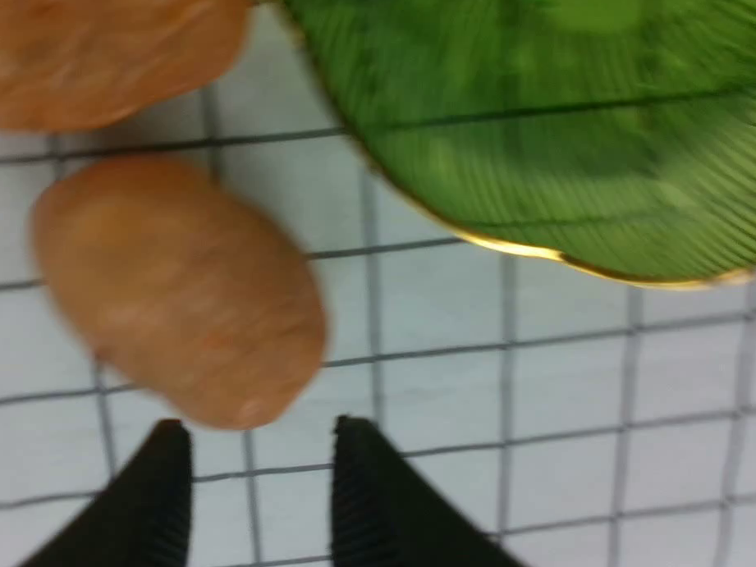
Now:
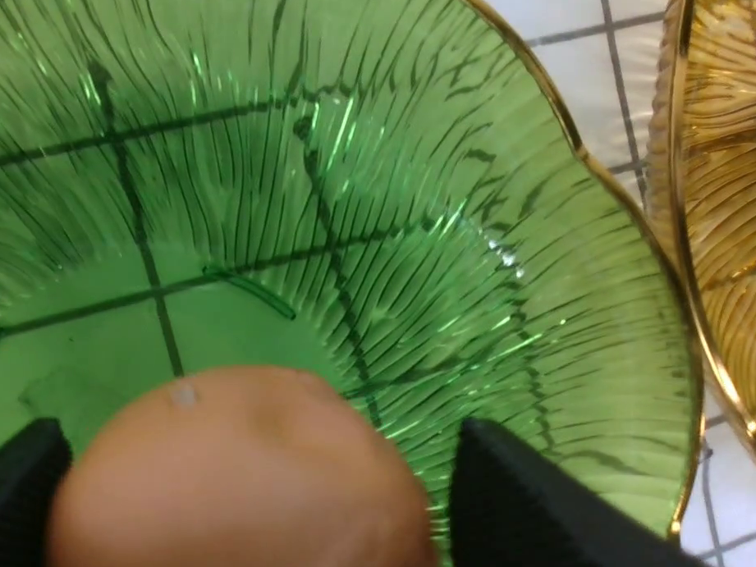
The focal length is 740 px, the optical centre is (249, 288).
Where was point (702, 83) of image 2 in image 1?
out of view
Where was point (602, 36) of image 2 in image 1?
out of view
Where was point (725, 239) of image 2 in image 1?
out of view
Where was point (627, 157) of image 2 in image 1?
out of view
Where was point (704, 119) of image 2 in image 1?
out of view
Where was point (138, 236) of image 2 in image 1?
out of view
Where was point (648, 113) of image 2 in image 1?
out of view
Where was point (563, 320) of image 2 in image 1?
out of view
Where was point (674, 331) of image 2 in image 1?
out of view
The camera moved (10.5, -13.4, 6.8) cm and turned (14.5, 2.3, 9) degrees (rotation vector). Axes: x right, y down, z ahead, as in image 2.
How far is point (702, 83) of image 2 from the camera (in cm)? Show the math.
Same point in image 1: out of view, so can't triangulate
Depth ≈ 20.5 cm
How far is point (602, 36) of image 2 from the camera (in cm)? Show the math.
Same point in image 1: out of view, so can't triangulate
Depth ≈ 20.4 cm
